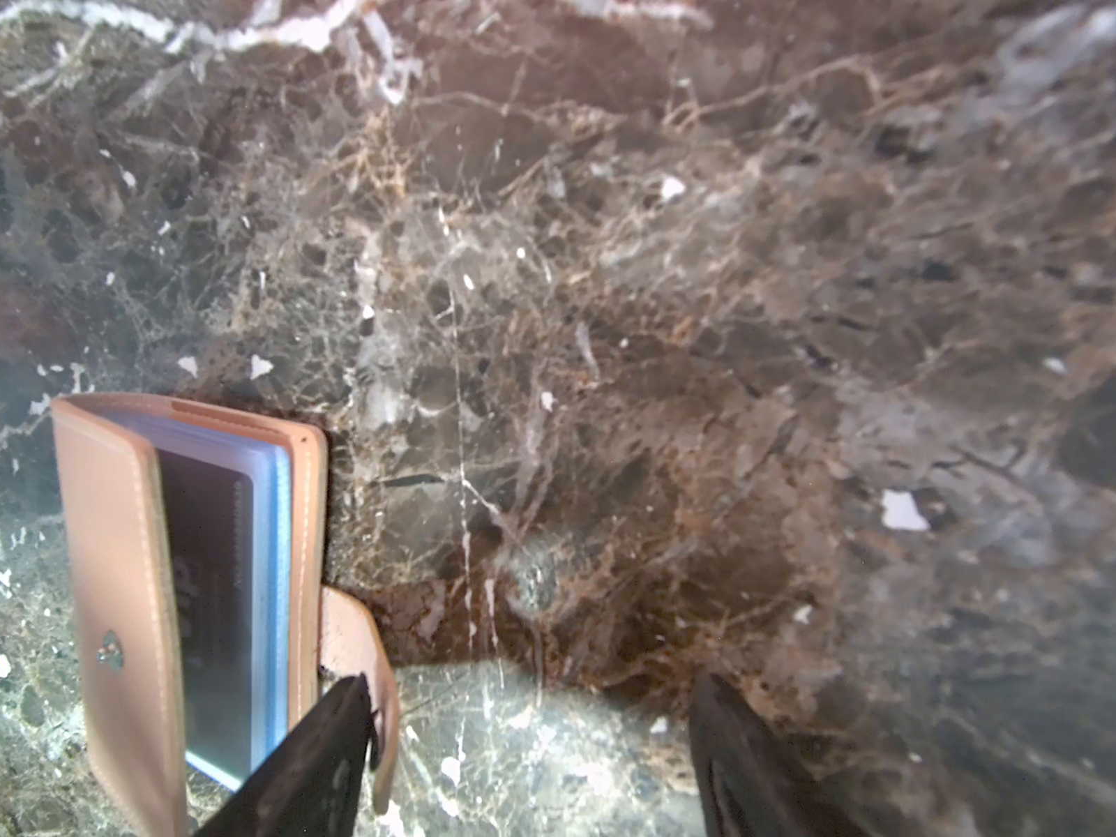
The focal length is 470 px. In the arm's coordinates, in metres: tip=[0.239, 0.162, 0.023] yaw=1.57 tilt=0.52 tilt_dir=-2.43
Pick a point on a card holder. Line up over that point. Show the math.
Card holder: at (319, 640)
Going straight down, the gripper lands at: (549, 661)
Gap right in the image: about -0.066 m
Gap up in the image: about -0.006 m (measured parallel to the ground, though from here the point appears above the landing spot)
Image right, in the arm's axes = (cos(yaw), sin(yaw)) = (cos(1.57), sin(1.57)) = (0.001, 1.000)
Image up, in the arm's axes = (-sin(yaw), cos(yaw)) = (-1.000, 0.001)
Move = gap right * image right + gap up * image up = -0.066 * (0.001, 1.000) + (-0.006) * (-1.000, 0.001) = (0.006, -0.066) m
Goal = tip + move = (0.239, 0.162) + (0.006, -0.066) = (0.245, 0.096) m
Length of the move = sqrt(0.006^2 + (-0.066)^2) = 0.066 m
Lined up before the move (within 0.02 m)? 0.066 >= 0.02, so no
